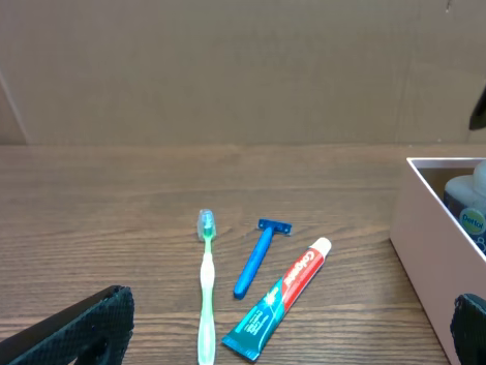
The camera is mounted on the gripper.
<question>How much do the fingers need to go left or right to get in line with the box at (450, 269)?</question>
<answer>12.1 cm to the right</answer>
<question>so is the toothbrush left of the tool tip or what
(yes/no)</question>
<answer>Yes</answer>
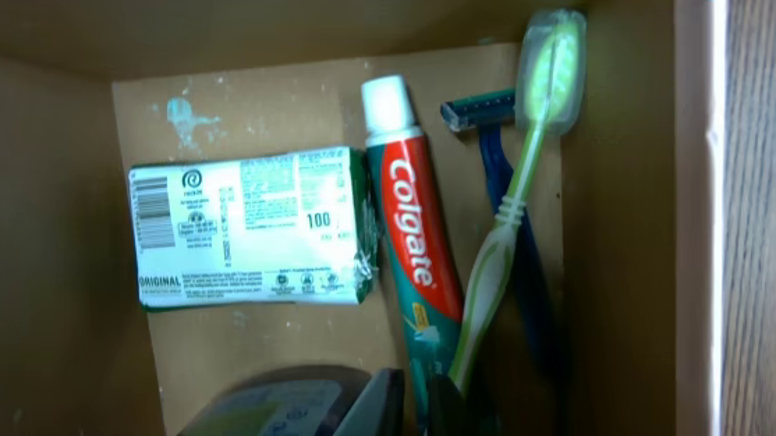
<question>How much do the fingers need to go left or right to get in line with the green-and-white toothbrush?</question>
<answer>4.6 cm to the right</answer>
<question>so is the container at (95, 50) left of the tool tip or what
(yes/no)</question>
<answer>Yes</answer>
